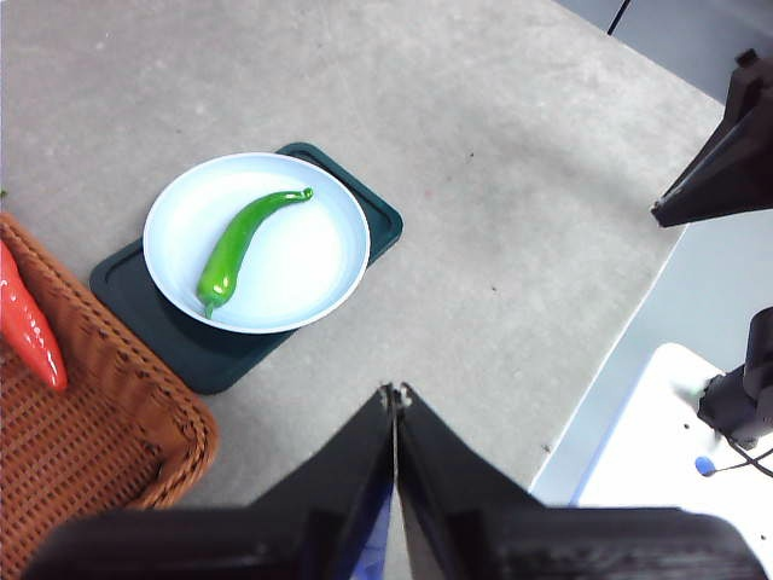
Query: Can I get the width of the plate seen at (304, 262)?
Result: 202 mm
